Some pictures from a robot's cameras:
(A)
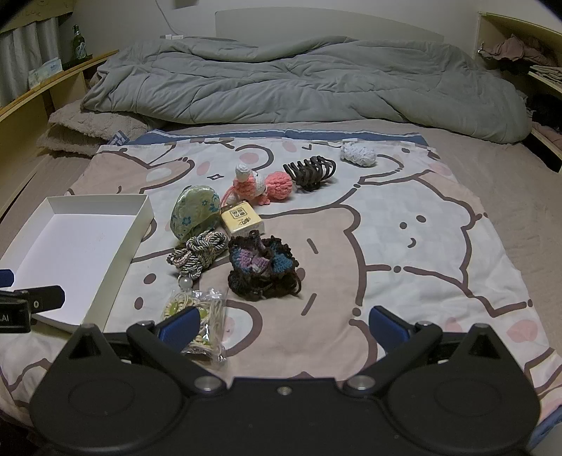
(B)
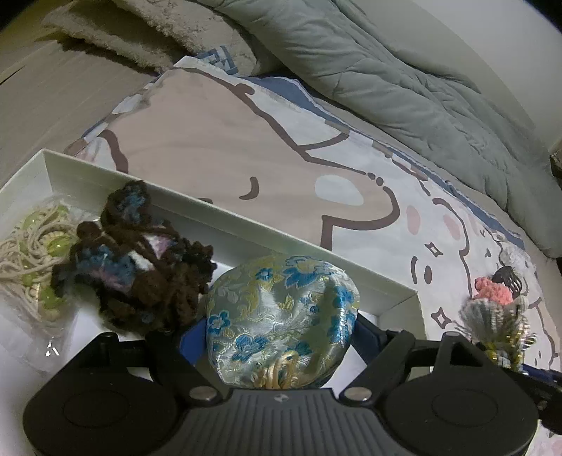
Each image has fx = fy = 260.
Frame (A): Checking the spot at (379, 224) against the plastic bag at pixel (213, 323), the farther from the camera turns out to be the spot at (379, 224).
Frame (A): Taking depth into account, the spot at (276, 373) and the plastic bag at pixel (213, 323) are 90 mm apart.
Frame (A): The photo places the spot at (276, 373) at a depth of 266 mm.
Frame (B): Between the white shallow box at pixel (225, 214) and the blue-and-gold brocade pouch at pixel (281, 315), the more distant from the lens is the white shallow box.
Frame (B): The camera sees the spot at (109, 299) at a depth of 110 mm.
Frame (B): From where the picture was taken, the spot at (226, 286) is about 131 mm away.
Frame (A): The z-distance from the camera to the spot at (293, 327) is 305 mm.
